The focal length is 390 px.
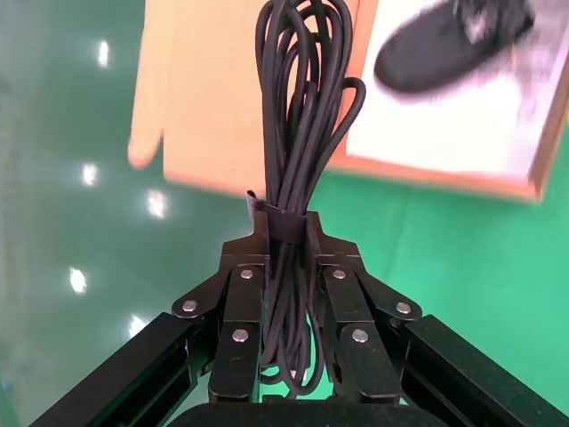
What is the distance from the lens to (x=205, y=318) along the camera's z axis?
0.344 feet

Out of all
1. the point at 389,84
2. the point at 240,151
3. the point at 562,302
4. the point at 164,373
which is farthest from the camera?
the point at 240,151

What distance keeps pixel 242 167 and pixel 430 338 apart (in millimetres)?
338

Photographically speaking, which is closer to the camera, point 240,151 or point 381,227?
point 381,227

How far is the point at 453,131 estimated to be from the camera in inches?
11.84

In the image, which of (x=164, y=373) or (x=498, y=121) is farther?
(x=498, y=121)

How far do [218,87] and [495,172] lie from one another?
28.5cm

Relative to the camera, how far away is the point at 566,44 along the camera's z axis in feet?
0.847

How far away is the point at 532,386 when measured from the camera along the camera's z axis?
0.281 meters

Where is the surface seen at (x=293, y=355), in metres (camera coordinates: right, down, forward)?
(0.004, 0.061, 0.165)

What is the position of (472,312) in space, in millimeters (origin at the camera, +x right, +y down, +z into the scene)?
(143, 76, 301)

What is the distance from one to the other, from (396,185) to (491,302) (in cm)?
11.4

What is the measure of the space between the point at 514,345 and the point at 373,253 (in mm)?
122

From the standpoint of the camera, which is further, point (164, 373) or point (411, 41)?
point (411, 41)

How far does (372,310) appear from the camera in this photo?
4.38 inches

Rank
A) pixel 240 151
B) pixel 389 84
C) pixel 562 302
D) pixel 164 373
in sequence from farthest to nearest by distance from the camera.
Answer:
1. pixel 240 151
2. pixel 389 84
3. pixel 562 302
4. pixel 164 373

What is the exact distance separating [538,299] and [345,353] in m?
0.249

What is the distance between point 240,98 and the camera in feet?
1.352

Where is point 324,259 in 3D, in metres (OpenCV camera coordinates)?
(0.013, 0.015, 0.131)

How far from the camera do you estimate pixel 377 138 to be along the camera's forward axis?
33.6cm

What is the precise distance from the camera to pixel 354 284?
0.383 feet

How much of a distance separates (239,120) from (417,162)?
19.2cm

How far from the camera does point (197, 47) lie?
0.427 m
